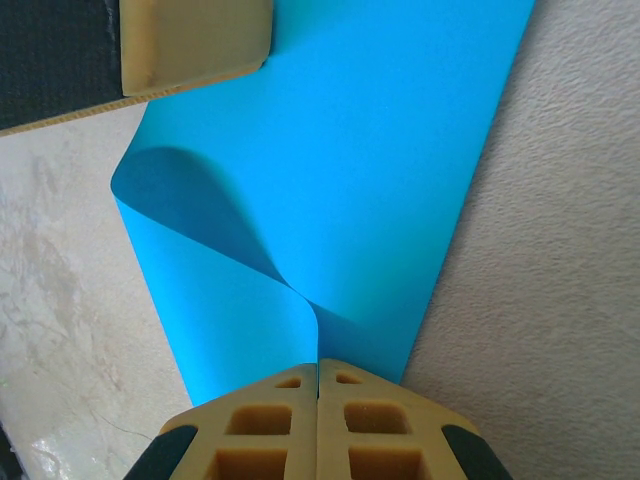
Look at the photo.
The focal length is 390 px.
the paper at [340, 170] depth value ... 83 mm.
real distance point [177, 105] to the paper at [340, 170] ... 58 mm.
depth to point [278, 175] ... 94 mm.
